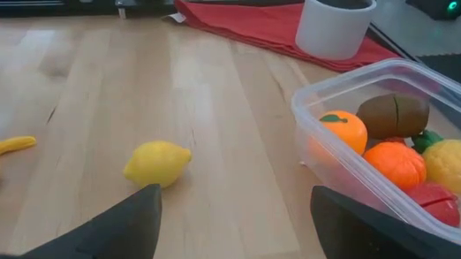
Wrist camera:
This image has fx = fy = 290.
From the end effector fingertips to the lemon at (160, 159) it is 15.1cm.
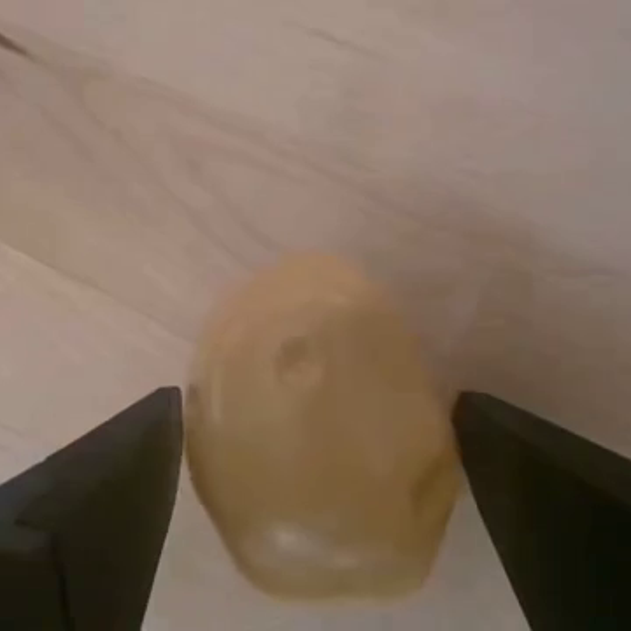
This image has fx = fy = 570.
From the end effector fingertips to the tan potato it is 1.4cm.
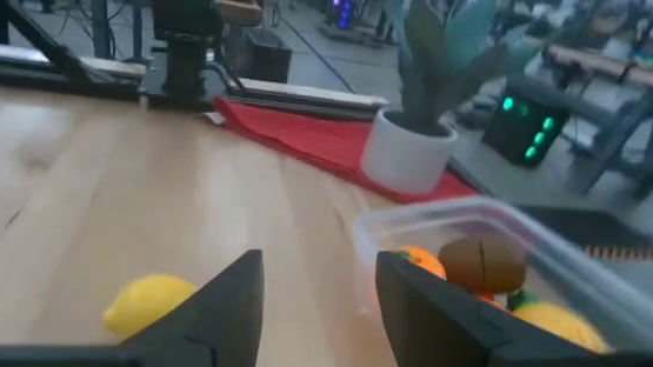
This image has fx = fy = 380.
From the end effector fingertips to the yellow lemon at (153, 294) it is 14.5cm.
